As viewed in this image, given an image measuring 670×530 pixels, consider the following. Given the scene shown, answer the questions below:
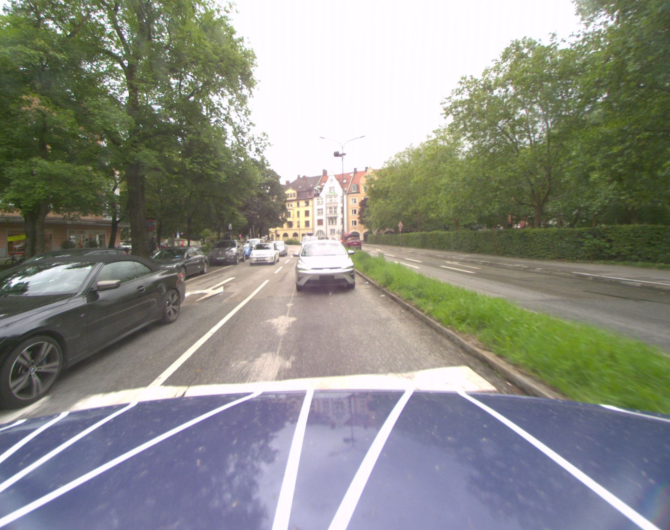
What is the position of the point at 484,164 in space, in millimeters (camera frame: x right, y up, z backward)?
(10221, 6987, -20798)

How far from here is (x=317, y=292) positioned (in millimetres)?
9095

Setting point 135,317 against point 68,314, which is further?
point 135,317

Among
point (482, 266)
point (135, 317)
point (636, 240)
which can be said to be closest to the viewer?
point (135, 317)

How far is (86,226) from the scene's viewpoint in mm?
32642

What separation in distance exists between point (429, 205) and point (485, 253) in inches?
611

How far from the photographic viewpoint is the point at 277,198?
5596cm

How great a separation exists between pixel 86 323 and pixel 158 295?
1659 mm

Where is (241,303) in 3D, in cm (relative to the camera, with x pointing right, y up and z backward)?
(-258, -104, -787)

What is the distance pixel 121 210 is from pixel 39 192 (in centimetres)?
1778

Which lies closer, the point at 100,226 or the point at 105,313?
the point at 105,313

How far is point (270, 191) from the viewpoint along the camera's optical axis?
55.1m

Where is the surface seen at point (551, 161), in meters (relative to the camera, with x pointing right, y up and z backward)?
(15.28, 7.45, -21.83)

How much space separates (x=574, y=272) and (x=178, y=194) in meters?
29.3

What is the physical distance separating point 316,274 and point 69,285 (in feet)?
17.1

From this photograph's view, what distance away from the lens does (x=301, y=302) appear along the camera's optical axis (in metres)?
7.98

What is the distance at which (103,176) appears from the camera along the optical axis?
1193cm

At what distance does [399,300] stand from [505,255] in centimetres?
1756

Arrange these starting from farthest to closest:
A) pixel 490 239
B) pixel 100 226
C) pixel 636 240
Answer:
pixel 100 226, pixel 490 239, pixel 636 240

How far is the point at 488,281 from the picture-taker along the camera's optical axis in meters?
12.0

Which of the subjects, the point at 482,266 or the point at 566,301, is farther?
the point at 482,266

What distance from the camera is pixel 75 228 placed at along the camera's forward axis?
31198mm

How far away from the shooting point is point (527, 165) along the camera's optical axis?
1772 cm
